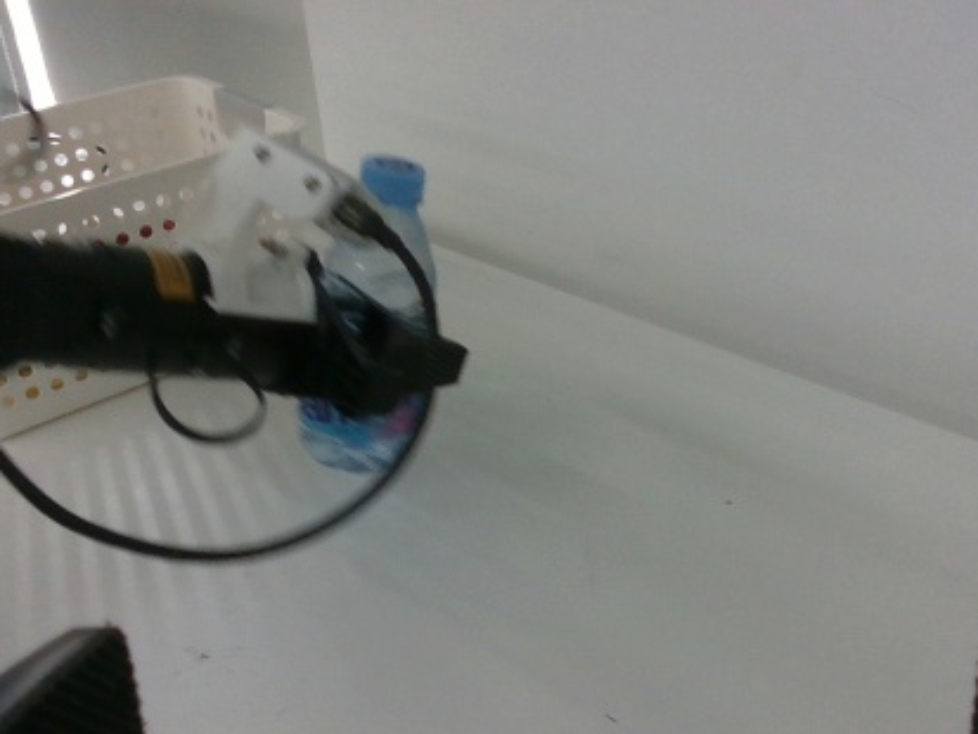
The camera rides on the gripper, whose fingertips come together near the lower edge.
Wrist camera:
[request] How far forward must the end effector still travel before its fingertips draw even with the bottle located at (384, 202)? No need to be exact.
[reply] 0.40 m
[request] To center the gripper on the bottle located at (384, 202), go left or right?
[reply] left
